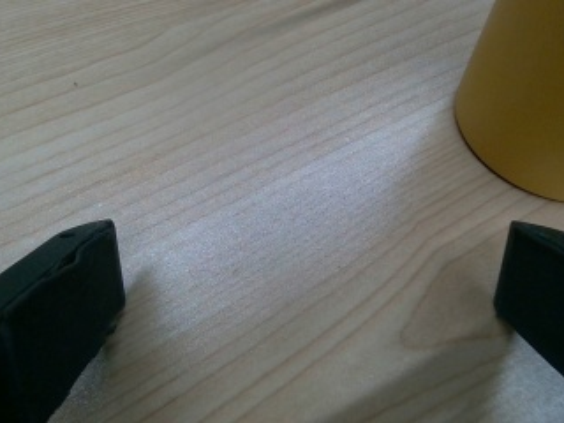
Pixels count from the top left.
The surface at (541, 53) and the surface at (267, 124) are 7.3 cm apart.
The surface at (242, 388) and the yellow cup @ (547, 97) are 9.8 cm apart.
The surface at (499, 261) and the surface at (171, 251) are 8.8 cm apart.
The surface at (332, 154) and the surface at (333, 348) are 5.7 cm apart.
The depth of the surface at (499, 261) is 10.4 cm.
